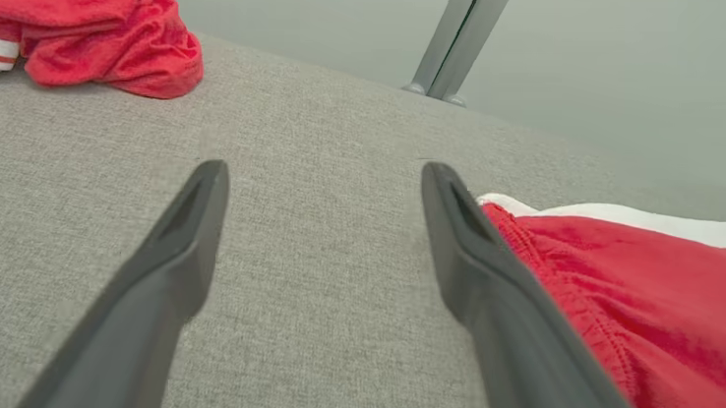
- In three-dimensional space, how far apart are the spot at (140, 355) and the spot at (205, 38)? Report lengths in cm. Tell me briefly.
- Close to 36.9 centimeters.
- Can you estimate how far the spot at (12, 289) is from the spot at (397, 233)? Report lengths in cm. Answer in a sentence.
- My estimate is 18.5 centimeters.
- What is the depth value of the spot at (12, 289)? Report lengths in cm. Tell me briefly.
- Approximately 17.8 centimeters.
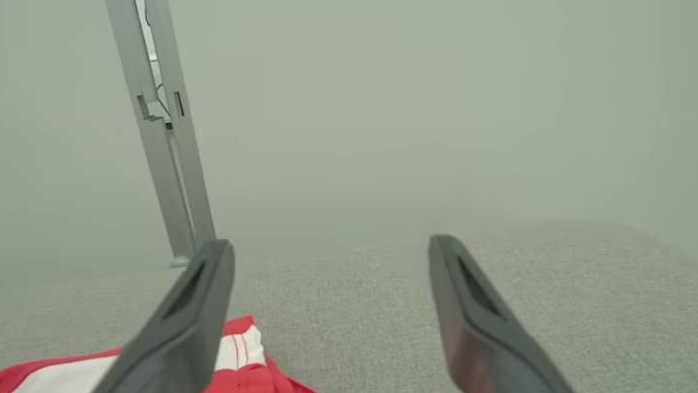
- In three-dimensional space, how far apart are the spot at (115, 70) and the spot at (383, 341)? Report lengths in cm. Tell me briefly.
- Close to 56.2 centimeters.
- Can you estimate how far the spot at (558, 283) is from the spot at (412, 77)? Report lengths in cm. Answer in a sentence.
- My estimate is 40.6 centimeters.
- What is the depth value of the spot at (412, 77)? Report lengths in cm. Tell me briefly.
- Approximately 72.4 centimeters.
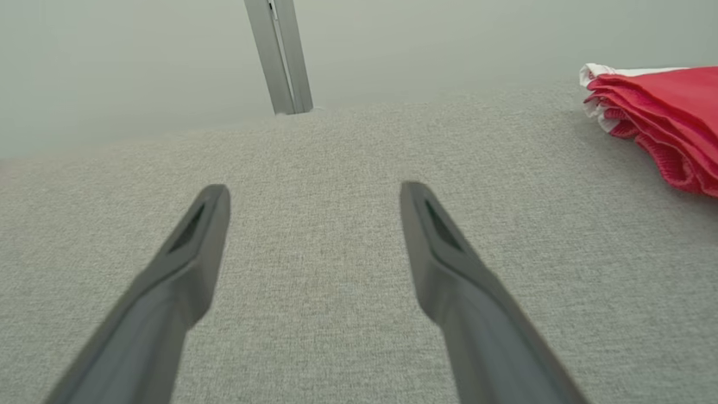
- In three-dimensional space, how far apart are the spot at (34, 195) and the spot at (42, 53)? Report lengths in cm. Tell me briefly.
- Close to 49.1 centimeters.
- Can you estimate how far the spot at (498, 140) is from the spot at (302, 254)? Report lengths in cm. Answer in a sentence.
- My estimate is 18.7 centimeters.
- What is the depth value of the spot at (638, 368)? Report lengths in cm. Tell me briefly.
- Approximately 20.5 centimeters.
